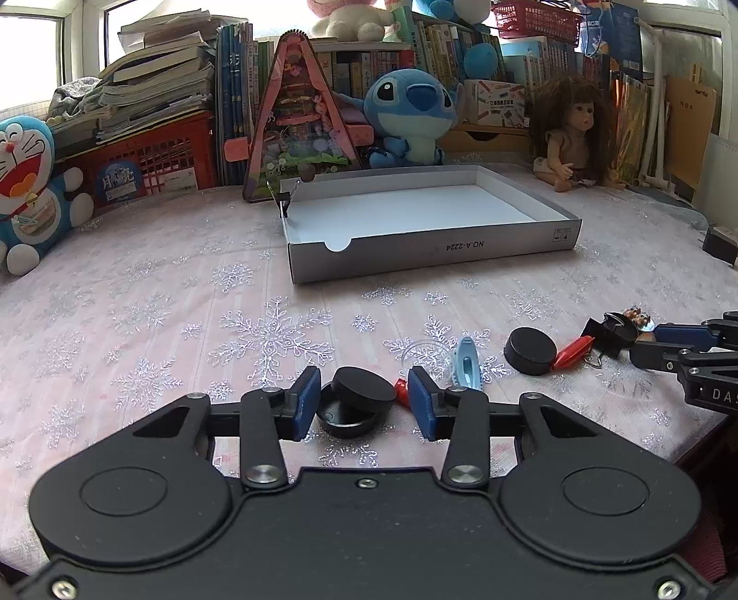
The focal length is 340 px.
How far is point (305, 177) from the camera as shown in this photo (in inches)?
17.48

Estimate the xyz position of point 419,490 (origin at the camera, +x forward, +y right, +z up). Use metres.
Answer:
(0.056, 0.010, -0.037)

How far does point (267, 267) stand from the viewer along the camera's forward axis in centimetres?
29.5

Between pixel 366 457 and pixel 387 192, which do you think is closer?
pixel 366 457

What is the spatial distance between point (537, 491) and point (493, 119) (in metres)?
0.70

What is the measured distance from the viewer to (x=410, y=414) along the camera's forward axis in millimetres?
168

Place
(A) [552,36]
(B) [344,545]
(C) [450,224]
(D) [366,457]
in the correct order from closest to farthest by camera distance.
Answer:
(B) [344,545], (D) [366,457], (C) [450,224], (A) [552,36]

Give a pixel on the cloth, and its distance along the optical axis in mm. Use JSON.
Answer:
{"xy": [139, 323], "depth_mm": 228}

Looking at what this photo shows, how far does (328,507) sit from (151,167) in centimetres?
61.3

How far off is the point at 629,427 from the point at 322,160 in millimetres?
481

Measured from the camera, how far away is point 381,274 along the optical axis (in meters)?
0.28

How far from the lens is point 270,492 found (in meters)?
0.06

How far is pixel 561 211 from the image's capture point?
34.1 cm

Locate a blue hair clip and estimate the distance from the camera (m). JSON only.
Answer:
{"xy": [467, 365], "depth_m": 0.189}

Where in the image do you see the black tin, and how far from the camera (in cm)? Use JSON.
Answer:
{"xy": [351, 416], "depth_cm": 15.6}

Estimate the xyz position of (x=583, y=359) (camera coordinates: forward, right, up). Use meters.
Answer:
(0.194, 0.144, -0.045)

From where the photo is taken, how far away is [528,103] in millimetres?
587

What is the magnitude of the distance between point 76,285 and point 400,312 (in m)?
0.35

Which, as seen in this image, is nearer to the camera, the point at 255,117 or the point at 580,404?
the point at 580,404

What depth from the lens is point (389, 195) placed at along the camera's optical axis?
461 millimetres

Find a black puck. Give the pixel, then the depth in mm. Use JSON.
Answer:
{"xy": [531, 351], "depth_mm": 188}

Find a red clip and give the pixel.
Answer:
(400,393)
